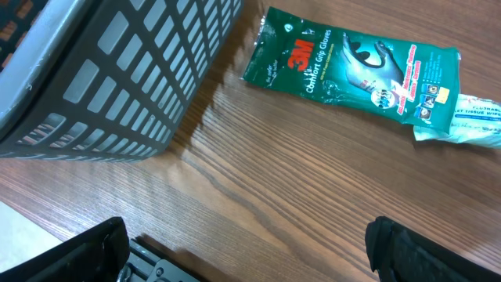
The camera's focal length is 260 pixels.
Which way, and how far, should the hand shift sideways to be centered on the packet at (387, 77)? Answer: 20.0 cm to the right, roughly.
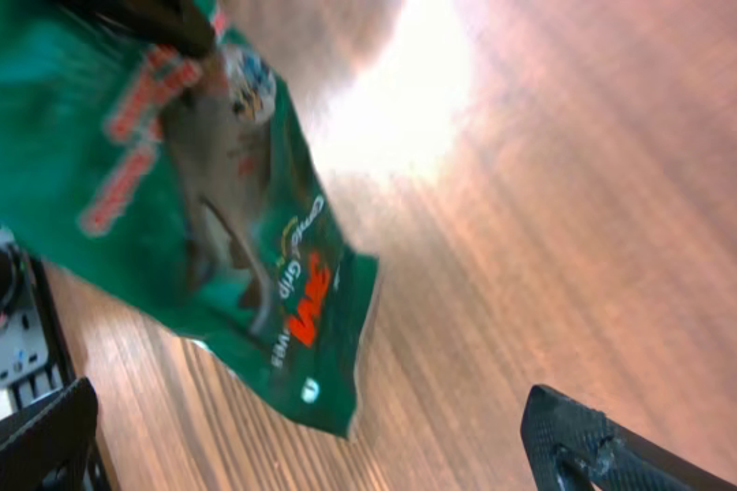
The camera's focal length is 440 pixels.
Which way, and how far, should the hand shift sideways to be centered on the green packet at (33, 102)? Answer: 7.3 cm to the left, roughly.
